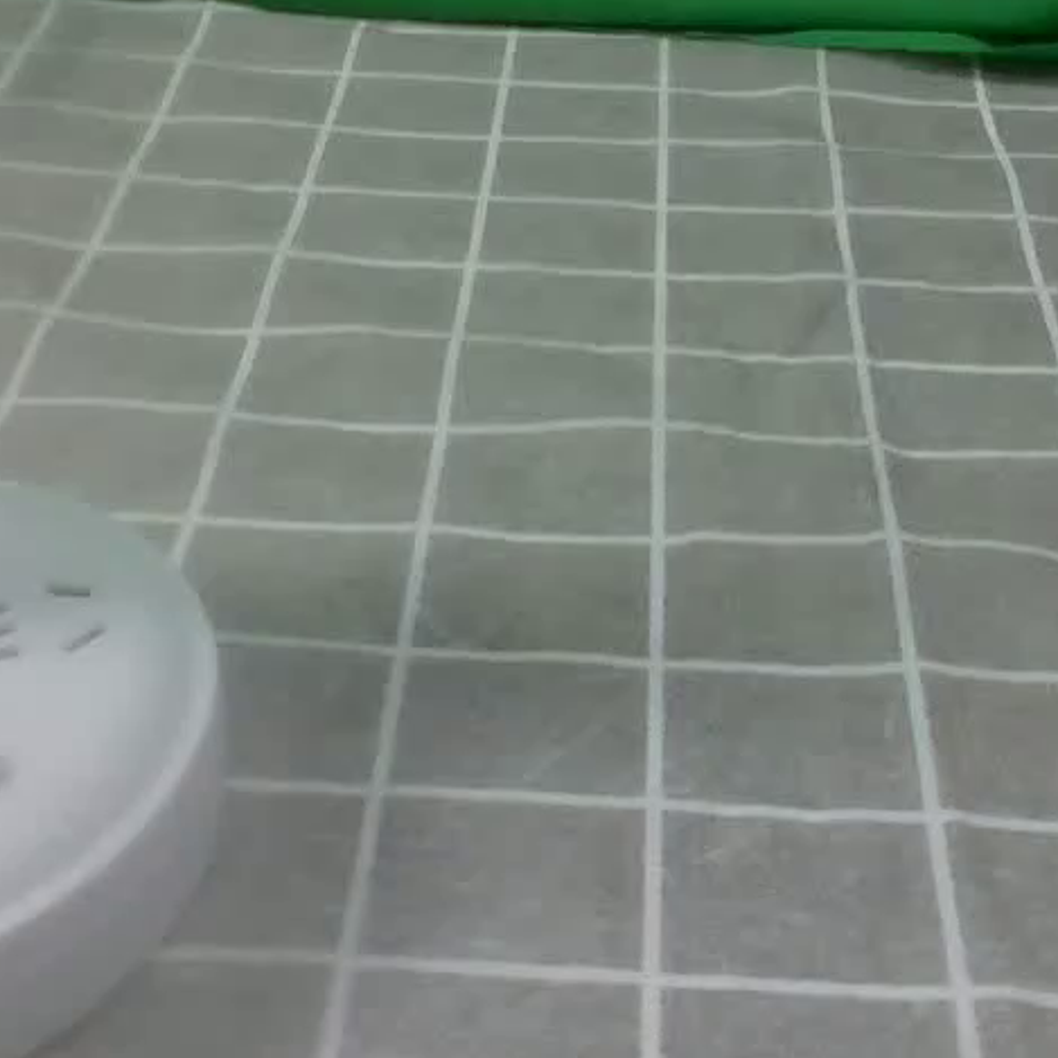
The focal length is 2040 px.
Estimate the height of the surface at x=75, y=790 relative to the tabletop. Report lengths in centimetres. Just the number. 2.5
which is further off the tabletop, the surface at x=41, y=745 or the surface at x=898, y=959 surface at x=41, y=745
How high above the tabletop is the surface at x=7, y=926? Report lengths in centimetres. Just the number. 2.1
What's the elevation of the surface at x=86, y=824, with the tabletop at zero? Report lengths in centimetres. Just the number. 2.3
